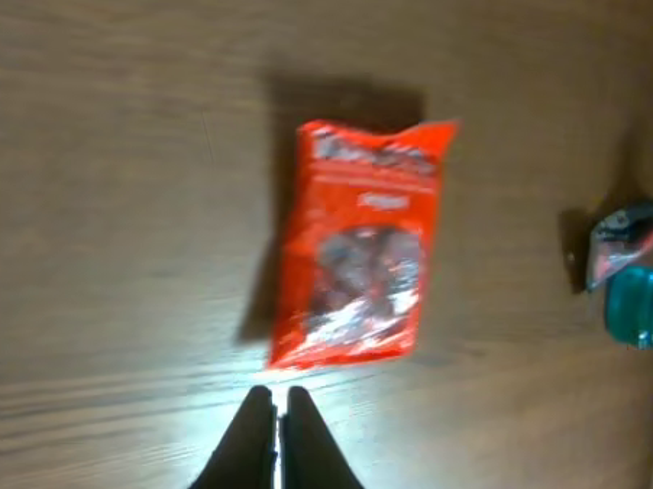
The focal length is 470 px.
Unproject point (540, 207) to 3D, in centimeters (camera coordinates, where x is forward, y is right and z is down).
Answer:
(41.1, 17.7, -3.1)

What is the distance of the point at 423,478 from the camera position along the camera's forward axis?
1.286 feet

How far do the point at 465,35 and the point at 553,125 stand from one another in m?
0.123

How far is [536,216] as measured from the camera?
411 millimetres

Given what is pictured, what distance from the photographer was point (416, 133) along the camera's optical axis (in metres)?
0.293

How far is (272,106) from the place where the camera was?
10.17 inches

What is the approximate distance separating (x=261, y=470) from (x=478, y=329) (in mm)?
357

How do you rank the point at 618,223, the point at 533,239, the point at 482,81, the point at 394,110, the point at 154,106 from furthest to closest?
1. the point at 618,223
2. the point at 533,239
3. the point at 482,81
4. the point at 394,110
5. the point at 154,106

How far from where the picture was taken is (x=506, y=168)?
377mm

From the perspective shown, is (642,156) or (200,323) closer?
(200,323)

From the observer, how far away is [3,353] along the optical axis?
204 millimetres

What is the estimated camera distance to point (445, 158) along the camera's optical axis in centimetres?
33.9

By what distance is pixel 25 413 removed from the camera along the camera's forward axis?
0.214m

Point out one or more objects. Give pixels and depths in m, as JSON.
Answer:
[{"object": "red packet", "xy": [359, 248], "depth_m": 0.285}, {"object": "table", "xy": [34, 197], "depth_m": 0.200}]

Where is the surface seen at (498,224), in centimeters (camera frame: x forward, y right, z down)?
(38.5, 13.4, -1.6)

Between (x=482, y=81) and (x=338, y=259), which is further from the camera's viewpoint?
(x=482, y=81)

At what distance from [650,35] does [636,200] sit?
15.3 cm

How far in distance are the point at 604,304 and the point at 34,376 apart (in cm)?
50.7
